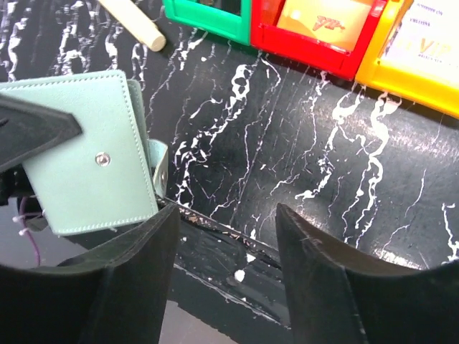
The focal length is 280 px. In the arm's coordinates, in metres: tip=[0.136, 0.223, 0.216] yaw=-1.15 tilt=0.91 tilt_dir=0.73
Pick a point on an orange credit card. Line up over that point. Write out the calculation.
Orange credit card: at (333, 21)
Where the gripper would land: (289, 189)
Gap right in the picture ≈ 0.050 m
Gap up in the picture ≈ 0.185 m
Picture right, in the arm's axes = (cos(yaw), sin(yaw)) = (cos(-1.15), sin(-1.15)) = (0.408, -0.913)
Picture up, in the arm's axes = (-sin(yaw), cos(yaw)) = (0.913, 0.408)
Move = gap right · picture right + gap up · picture up = 0.050 · (0.408, -0.913) + 0.185 · (0.913, 0.408) = (0.189, 0.030) m
Target = tip + move = (0.136, 0.223) + (0.189, 0.030) = (0.325, 0.253) m
Distance to move = √(0.189² + 0.030²) = 0.191 m
Lined up to begin with (within 0.02 m)? 0.191 ≥ 0.02, so no
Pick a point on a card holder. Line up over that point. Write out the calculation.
Card holder: at (93, 182)
Where the gripper would land: (289, 189)
Gap right in the picture ≈ -0.095 m
Gap up in the picture ≈ 0.014 m
Picture right, in the arm's axes = (cos(yaw), sin(yaw)) = (cos(-1.15), sin(-1.15)) = (0.408, -0.913)
Picture up, in the arm's axes = (-sin(yaw), cos(yaw)) = (0.913, 0.408)
Move = gap right · picture right + gap up · picture up = -0.095 · (0.408, -0.913) + 0.014 · (0.913, 0.408) = (-0.026, 0.092) m
Target = tip + move = (0.136, 0.223) + (-0.026, 0.092) = (0.110, 0.315) m
Distance to move = √((-0.026)² + 0.092²) = 0.096 m
Lined up to begin with (within 0.02 m)? 0.096 ≥ 0.02, so no
